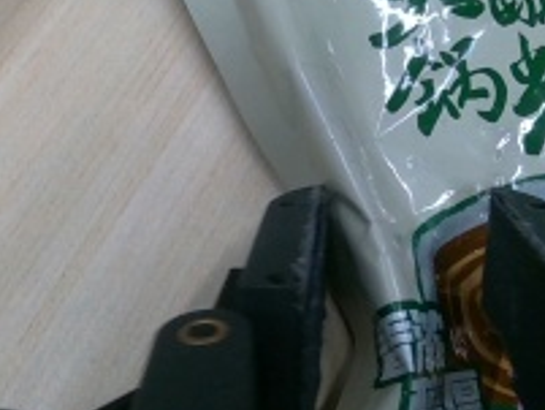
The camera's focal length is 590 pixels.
**Can you tell how far pixel <280, 348> is from the camera?**
The camera is 2.8 inches from pixel <280, 348>.

**Depth estimate for pixel <6, 47>, please.**
Maybe 5.4 inches.

**which is deeper pixel <74, 120> or pixel <519, 386>**
Pixel <74, 120> sits farther back.

**Is pixel <234, 90> nearer the camera than pixel <394, 313>, or is it the reverse?**
pixel <394, 313>

**How far away does pixel <42, 205> sit from the point where this was shot?**
4.8 inches.

